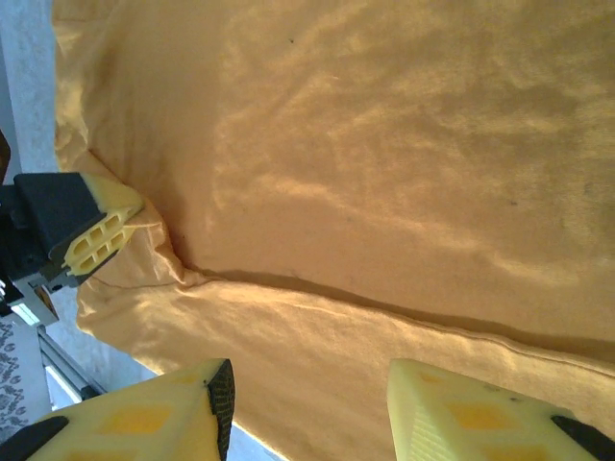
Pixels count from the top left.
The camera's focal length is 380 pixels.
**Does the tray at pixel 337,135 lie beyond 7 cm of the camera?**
No tray in view.

**Depth reading at the spot at pixel 367,302?**
18.6 cm.

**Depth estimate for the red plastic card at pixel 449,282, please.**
Not in view.

**Work out how far the spot at pixel 333,70 is from the camera's viewpoint.**
17.7 cm.

**Any idea how far the spot at pixel 392,250 is from the orange cloth at pixel 384,143?**
4.8 cm.

